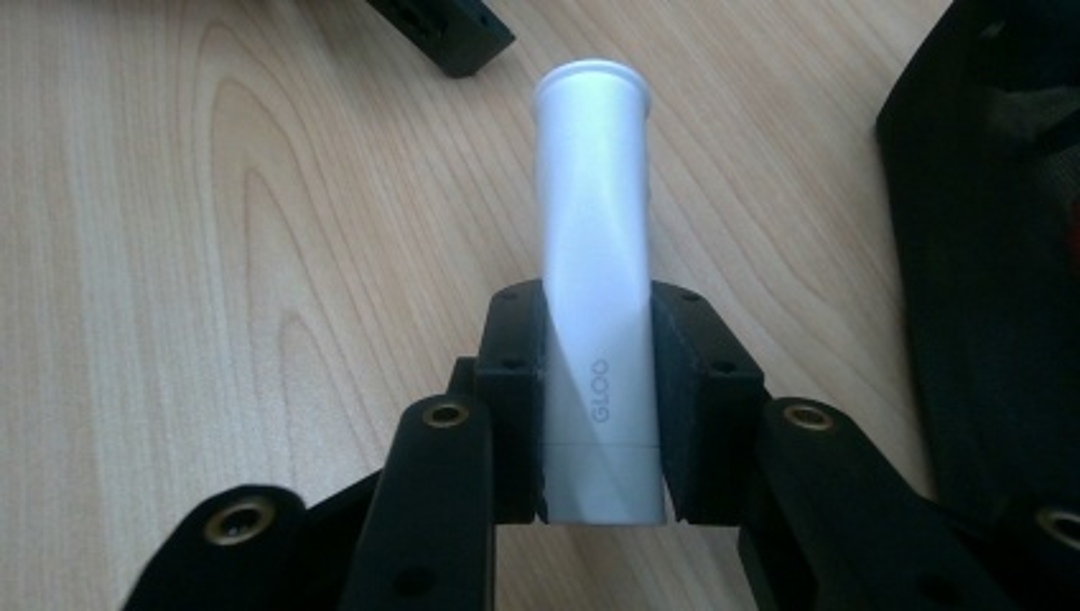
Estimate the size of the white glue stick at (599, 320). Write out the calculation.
True size ~ 8.0 cm
Edges: (593, 61), (604, 522)
Size in the image = sqrt((604 - 593)**2 + (522 - 61)**2) = 461 px
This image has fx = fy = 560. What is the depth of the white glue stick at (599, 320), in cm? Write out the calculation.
Distance from the camera = focal length * true size / size in the image = 560 * 8.0 / 461 = 9.7 cm
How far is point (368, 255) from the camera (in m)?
0.146
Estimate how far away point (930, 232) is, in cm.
13.6
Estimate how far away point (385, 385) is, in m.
0.131
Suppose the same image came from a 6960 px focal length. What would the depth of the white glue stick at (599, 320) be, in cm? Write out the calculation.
Distance from the camera = focal length * true size / size in the image = 6960 * 8.0 / 461 = 120.8 cm
